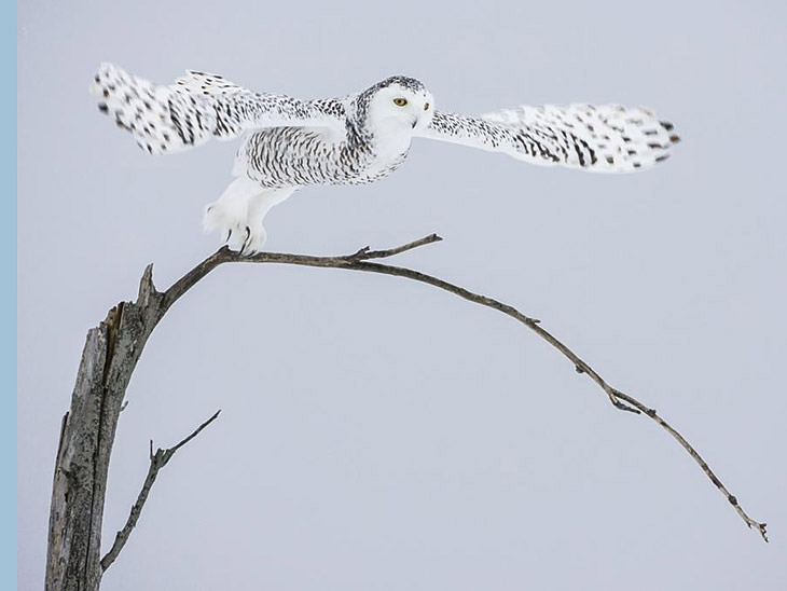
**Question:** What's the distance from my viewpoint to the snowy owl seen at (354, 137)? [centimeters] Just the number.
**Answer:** 341.3

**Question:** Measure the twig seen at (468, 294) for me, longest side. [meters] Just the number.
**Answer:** 1.402

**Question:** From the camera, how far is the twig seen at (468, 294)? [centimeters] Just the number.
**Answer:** 349.7

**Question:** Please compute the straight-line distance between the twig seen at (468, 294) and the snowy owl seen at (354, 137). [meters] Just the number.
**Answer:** 0.443

